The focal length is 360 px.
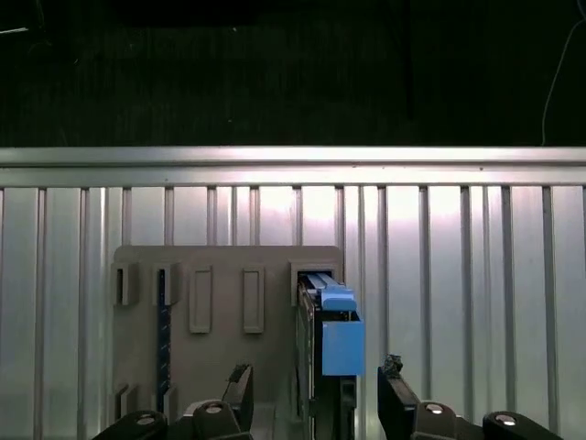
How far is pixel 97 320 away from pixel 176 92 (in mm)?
982

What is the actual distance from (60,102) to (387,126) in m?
1.050

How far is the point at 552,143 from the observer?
3.860ft

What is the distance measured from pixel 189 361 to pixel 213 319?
0.044 meters

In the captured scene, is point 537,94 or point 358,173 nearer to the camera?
point 358,173

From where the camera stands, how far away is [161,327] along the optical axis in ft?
1.000

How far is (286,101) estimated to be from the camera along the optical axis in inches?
45.16

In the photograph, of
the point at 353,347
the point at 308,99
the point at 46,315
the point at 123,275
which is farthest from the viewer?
the point at 308,99

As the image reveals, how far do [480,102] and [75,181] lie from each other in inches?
47.83

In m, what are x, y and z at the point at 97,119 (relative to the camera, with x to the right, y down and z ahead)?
(-0.625, -0.333, 1.148)

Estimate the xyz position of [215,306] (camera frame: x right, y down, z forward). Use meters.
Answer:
(-0.069, 0.073, 0.322)

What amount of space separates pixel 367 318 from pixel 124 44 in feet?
3.993

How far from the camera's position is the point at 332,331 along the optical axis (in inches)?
6.97

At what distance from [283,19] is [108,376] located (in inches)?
45.73

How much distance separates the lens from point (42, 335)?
1.077 ft

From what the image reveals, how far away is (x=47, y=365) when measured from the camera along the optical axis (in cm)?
32.7

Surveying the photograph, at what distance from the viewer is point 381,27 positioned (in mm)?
1164

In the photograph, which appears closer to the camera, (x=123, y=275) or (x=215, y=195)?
(x=123, y=275)

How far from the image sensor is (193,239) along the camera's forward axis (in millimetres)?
333

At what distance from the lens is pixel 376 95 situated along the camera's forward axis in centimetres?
115.3

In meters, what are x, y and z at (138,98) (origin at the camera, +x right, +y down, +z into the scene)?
(-0.493, -0.400, 1.147)

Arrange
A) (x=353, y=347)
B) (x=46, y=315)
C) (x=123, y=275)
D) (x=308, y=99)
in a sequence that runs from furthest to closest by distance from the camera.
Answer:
(x=308, y=99) > (x=46, y=315) > (x=123, y=275) > (x=353, y=347)

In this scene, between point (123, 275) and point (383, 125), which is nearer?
point (123, 275)
